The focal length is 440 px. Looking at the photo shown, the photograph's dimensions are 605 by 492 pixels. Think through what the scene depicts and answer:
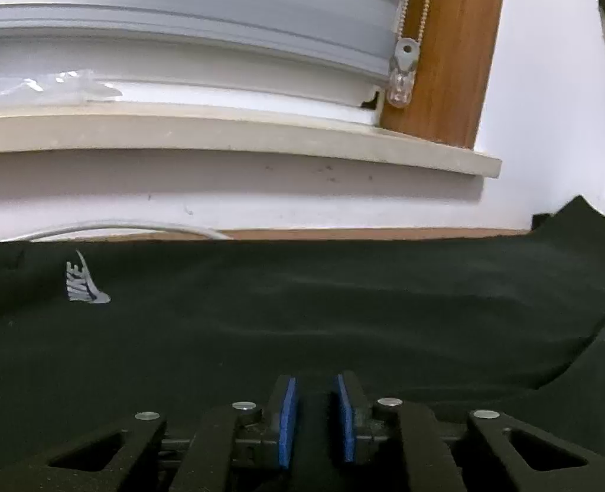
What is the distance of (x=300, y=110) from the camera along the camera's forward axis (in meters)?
0.524

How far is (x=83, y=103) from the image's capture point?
0.329m

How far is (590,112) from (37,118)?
896 mm

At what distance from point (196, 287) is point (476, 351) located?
0.619 ft

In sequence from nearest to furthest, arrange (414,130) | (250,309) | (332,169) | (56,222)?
(250,309) < (56,222) < (332,169) < (414,130)

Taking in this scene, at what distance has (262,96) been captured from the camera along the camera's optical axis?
49.2cm

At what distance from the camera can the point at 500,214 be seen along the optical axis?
0.660 meters

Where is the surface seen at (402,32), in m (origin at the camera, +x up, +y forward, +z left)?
(0.276, 0.518, -0.126)

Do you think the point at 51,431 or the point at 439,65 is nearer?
the point at 51,431

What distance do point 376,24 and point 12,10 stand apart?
409mm

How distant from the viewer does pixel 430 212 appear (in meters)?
0.570

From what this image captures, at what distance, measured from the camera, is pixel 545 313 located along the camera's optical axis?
34.2 centimetres

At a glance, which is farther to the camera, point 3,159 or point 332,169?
point 332,169

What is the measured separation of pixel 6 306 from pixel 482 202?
60.6 centimetres

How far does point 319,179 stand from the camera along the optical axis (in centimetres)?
46.4

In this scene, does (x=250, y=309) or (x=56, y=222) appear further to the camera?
(x=56, y=222)

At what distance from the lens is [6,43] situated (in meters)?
0.304

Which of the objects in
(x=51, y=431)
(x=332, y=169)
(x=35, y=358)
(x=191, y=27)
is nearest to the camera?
(x=51, y=431)

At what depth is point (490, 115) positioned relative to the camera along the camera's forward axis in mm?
561

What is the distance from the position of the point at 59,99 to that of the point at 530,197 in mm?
703

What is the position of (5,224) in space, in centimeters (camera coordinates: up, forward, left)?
(2.1, 30.6, 24.4)

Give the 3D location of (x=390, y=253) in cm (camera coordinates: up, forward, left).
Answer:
(-0.7, 41.3, -8.3)

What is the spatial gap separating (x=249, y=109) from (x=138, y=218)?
177 mm
